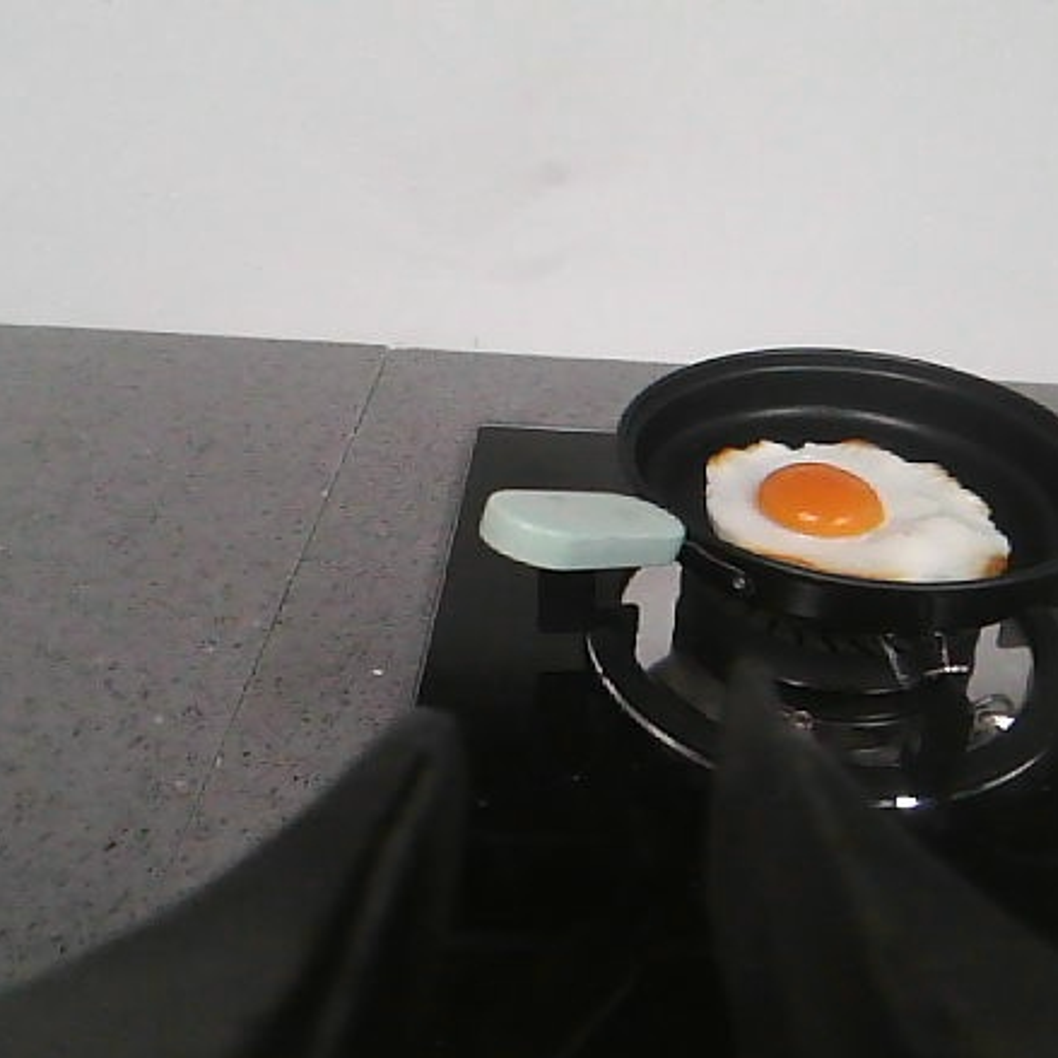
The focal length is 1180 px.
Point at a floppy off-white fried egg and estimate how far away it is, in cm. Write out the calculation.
Pixel: (842, 507)
Endpoints: (709, 510), (989, 510)
Span in the image = 989 − 709 = 280 px
Real span ≈ 9.5 cm
Depth = focal length × real span / span in the image = 1180 × 9.5 / 280 = 40.0 cm
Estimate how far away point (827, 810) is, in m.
0.097
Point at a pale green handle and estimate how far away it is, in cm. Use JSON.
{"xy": [543, 529], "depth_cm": 29.2}
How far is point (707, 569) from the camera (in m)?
0.356
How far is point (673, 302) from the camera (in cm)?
66.2
